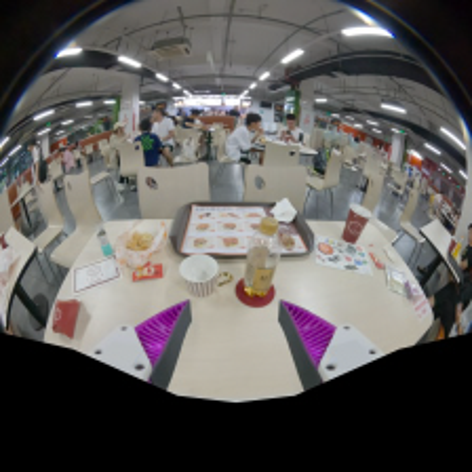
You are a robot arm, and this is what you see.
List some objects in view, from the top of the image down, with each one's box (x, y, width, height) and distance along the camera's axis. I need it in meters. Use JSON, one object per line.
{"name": "beige chair", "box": [263, 141, 36, 25], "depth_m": 1.665}
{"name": "beige chair", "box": [118, 141, 27, 38], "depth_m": 1.787}
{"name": "beige chair", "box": [306, 150, 35, 67], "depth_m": 1.773}
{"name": "beige chair", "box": [137, 162, 74, 57], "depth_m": 0.796}
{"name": "beige chair", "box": [244, 166, 62, 49], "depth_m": 0.857}
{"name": "beige chair", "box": [362, 175, 34, 67], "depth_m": 1.313}
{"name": "crumpled white napkin", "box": [270, 198, 27, 25], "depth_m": 0.647}
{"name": "dark serving tray", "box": [169, 202, 145, 57], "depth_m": 0.586}
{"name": "red paper cup", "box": [341, 204, 30, 40], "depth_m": 0.511}
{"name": "glass bottle", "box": [244, 217, 36, 80], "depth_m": 0.308}
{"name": "food basket", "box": [114, 221, 55, 49], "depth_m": 0.390}
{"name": "small teal bottle", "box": [97, 228, 17, 29], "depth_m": 0.421}
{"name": "striped white mug", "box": [179, 255, 40, 42], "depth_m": 0.417}
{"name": "red sauce packet", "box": [133, 263, 29, 19], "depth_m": 0.408}
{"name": "red round coaster", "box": [236, 280, 40, 28], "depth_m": 0.376}

